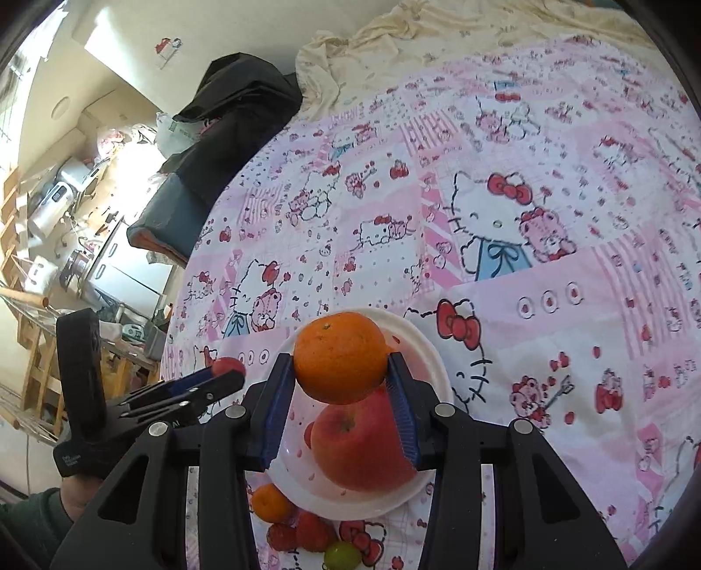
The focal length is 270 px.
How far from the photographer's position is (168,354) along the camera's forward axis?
1.369 feet

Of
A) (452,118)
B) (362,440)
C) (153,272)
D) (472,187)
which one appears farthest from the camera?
(153,272)

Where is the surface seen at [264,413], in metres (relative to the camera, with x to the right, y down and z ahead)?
(-0.023, 0.037, 0.075)

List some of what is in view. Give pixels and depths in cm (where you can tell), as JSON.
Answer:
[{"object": "apple", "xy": [356, 442], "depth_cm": 15.0}, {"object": "green fruit", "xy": [341, 555]}, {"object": "plate", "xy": [431, 355], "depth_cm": 19.9}, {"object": "orange", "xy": [341, 357], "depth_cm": 10.5}]

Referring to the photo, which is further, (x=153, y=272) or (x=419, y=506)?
(x=153, y=272)

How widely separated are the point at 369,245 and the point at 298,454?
23.8 centimetres

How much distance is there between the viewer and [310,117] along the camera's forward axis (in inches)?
26.88

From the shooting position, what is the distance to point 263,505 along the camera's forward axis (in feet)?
0.621

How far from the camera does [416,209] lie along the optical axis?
0.286m

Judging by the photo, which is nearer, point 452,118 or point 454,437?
point 454,437

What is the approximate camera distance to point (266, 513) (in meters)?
0.185

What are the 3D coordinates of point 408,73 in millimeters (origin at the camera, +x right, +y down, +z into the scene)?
(183, -581, 529)

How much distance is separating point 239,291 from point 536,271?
15.14 inches

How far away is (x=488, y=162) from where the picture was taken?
25.0cm

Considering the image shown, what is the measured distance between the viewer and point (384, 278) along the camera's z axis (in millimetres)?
268

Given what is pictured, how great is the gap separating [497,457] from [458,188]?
0.877ft

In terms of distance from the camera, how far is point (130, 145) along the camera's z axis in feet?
6.364

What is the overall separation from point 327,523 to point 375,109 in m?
0.703
